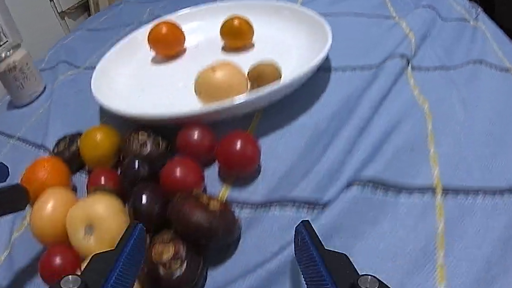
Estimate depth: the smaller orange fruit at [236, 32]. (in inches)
11 in

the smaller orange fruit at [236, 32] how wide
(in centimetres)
4 cm

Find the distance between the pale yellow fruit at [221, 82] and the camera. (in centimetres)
22 cm

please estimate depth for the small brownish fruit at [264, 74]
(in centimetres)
23 cm

